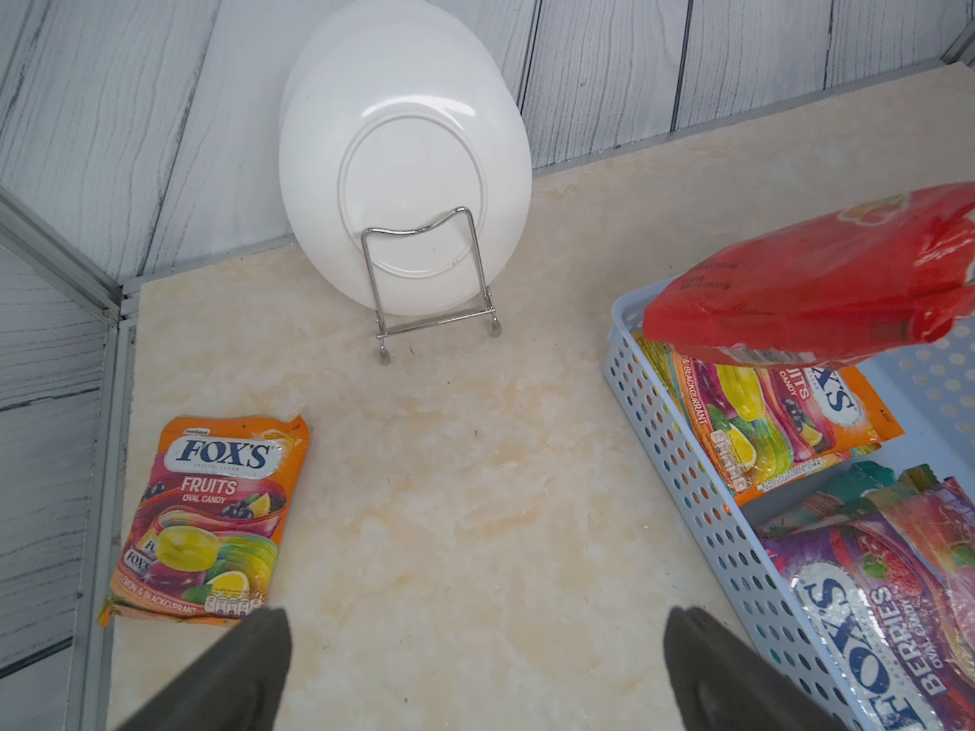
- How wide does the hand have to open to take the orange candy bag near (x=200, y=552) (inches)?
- 4.7 in
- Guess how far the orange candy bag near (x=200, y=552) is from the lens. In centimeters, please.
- 31.0 cm
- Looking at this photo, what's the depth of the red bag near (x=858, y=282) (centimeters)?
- 16.3 cm
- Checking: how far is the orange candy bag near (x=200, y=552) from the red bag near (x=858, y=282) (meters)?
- 0.417 m
